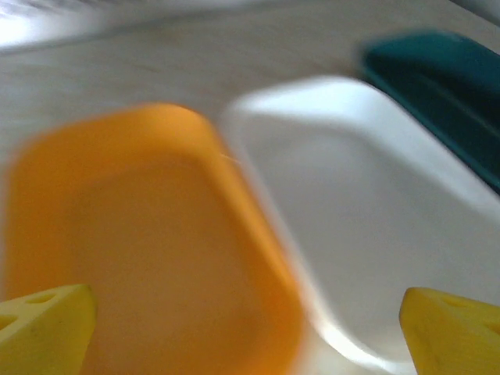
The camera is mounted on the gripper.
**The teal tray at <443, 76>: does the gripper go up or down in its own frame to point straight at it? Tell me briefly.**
It's up.

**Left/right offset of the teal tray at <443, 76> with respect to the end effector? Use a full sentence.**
Relative to the jaws, the side-to-side position of the teal tray at <443, 76> is 25.7 centimeters right.

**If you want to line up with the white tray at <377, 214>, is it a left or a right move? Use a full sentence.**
With respect to the fingers, the white tray at <377, 214> is located on the right.

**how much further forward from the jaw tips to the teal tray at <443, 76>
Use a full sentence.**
For the fingertips to be even with the teal tray at <443, 76>, the arm must advance 35.7 centimeters.

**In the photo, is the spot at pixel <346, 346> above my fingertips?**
No.

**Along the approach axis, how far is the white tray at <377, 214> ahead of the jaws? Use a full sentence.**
Ignoring sideways offset, the white tray at <377, 214> is ahead of the fingertips along the gripper's pointing direction by 17.8 centimeters.

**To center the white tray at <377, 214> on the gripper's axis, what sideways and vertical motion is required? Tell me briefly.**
It's 12.2 centimeters right and 7.4 centimeters down.

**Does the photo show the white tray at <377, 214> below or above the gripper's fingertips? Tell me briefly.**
The white tray at <377, 214> appears above the gripper's fingertips in the photo.

